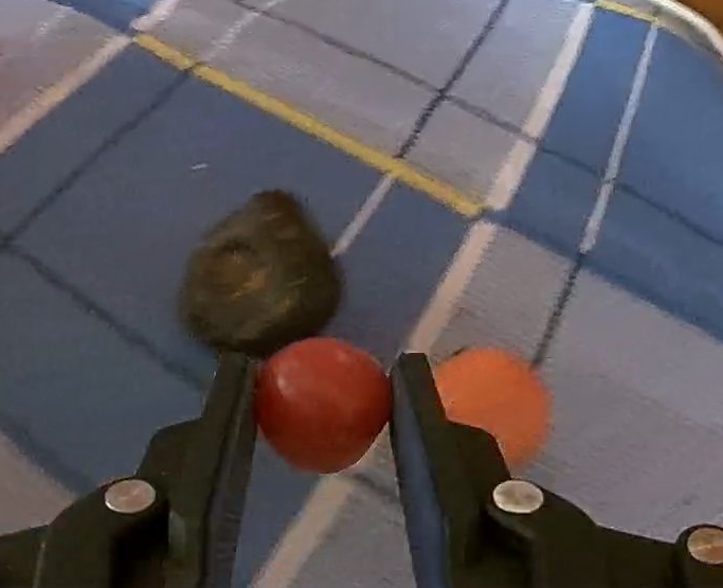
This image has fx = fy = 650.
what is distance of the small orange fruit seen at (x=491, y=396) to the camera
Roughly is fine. Somewhere near 0.16 m.
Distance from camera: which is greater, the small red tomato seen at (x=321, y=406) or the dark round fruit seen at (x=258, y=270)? The dark round fruit is the more distant one.
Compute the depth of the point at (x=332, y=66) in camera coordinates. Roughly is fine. Looks like 0.26 m.
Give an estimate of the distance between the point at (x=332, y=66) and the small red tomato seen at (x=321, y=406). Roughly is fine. Looks like 0.19 m.
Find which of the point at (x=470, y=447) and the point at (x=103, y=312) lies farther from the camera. It's the point at (x=103, y=312).
